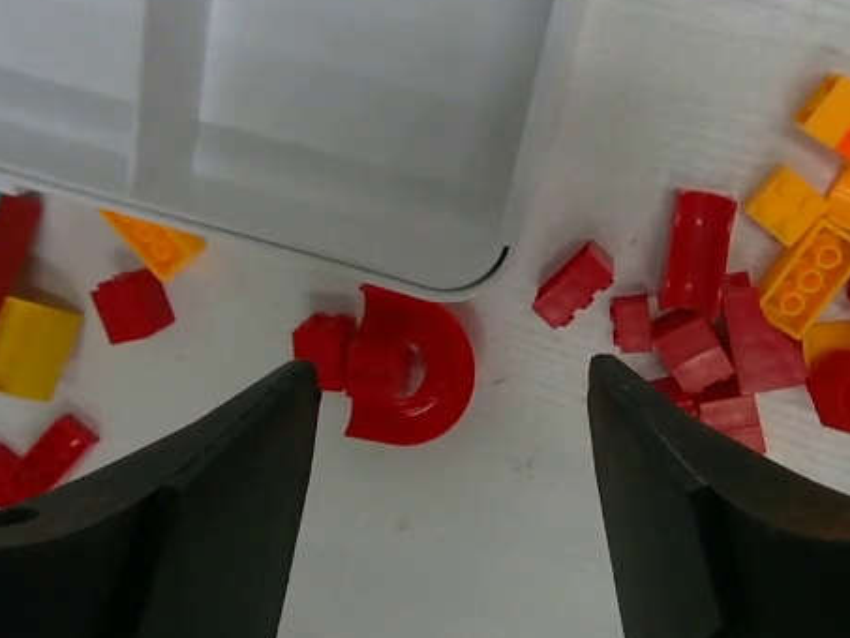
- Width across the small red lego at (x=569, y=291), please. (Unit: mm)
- 13 millimeters
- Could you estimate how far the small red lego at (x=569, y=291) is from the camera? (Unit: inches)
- 8.4 inches
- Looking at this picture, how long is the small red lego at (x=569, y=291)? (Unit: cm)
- 2.6 centimeters
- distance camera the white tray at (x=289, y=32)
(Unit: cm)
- 21.3 centimeters
